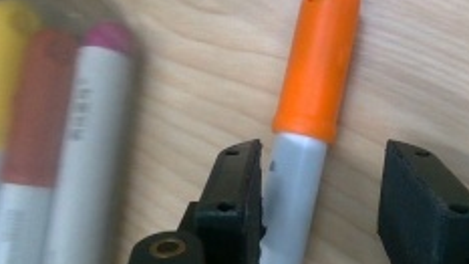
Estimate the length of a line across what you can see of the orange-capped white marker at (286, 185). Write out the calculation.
Physical size ~ 1.3 cm
Endpoints: (267, 182), (316, 192)
Size in the image = sqrt((316 - 267)**2 + (192 - 182)**2) = 50 px
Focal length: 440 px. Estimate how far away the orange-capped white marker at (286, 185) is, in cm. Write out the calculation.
Depth = focal length * physical size / size in the image = 440 * 1.3 / 50 = 11.4 cm
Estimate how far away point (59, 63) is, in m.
0.128
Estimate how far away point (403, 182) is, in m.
0.087
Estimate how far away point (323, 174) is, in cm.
12.5
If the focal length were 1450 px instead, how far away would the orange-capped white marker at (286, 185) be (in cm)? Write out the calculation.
Depth = focal length * physical size / size in the image = 1450 * 1.3 / 50 = 37.7 cm
